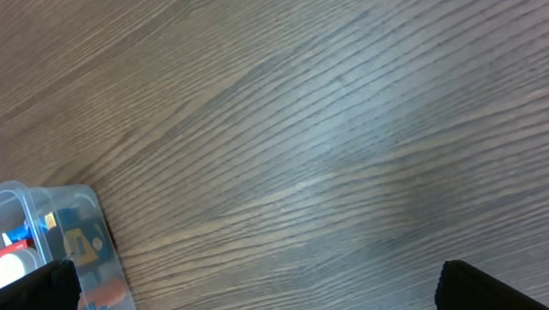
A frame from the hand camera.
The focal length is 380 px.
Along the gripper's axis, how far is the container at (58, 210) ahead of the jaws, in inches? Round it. 9 inches
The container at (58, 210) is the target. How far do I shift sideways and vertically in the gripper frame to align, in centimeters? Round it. left by 19 centimeters; down by 14 centimeters
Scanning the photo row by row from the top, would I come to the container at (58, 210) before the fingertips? yes
